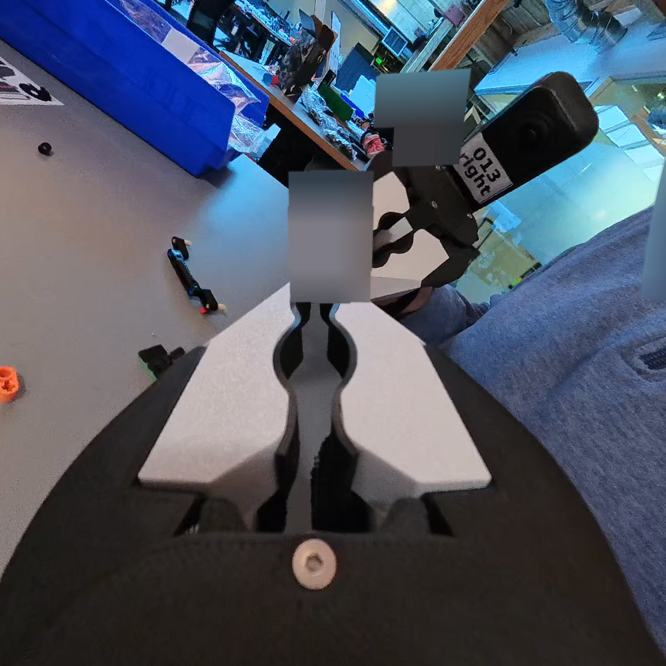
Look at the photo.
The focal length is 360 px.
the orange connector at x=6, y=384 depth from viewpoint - 0.16 metres.
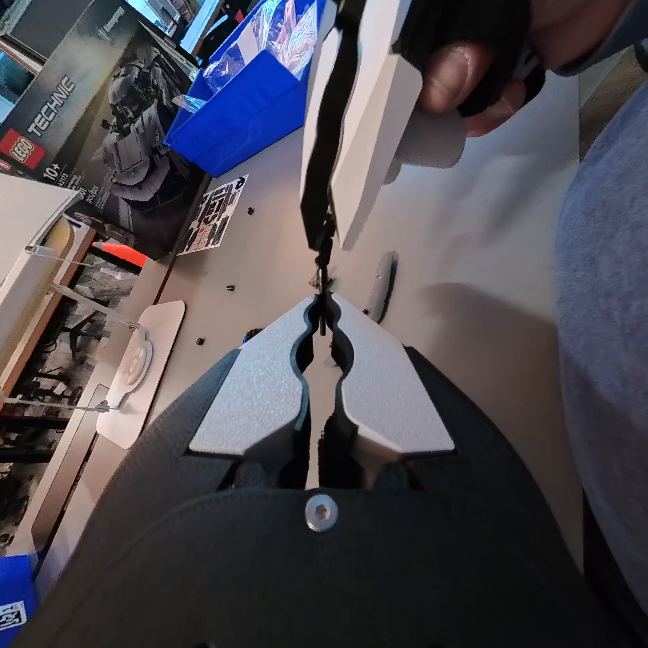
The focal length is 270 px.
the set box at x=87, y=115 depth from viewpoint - 0.45 metres.
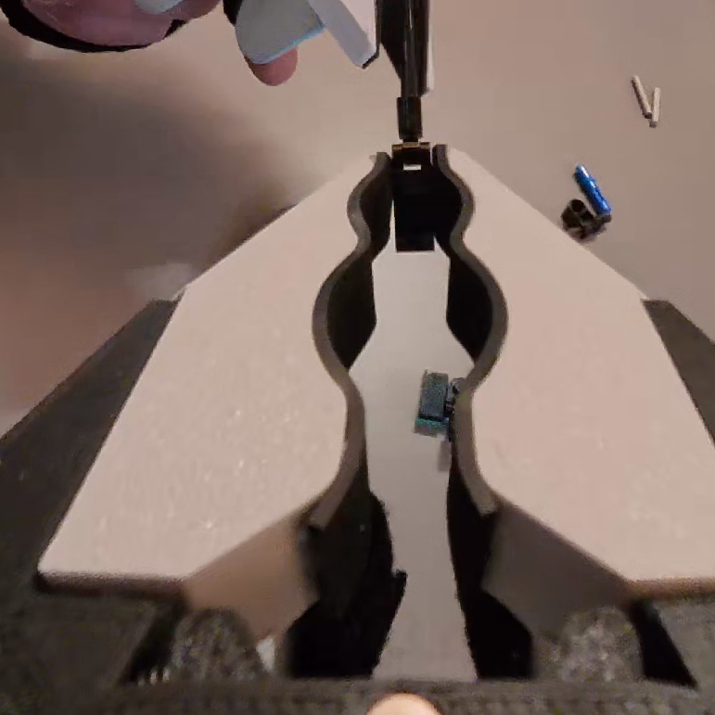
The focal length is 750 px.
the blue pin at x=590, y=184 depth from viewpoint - 0.29 metres.
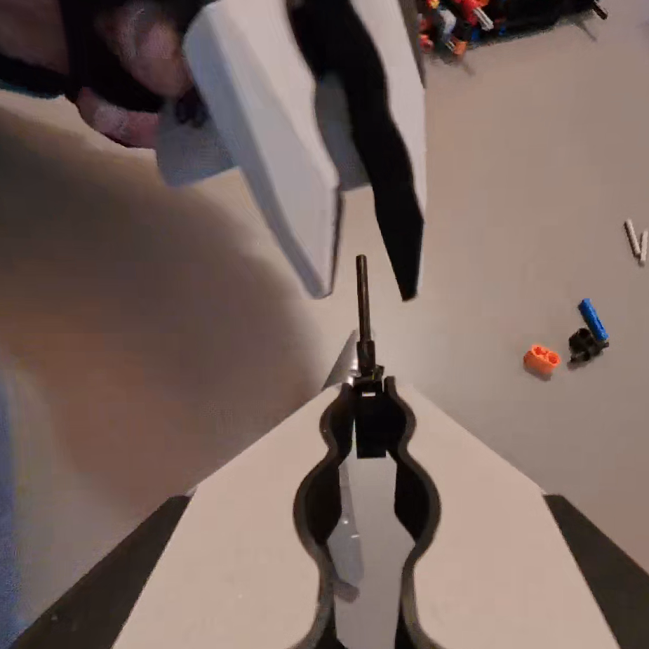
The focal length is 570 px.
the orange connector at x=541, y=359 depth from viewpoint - 0.26 metres.
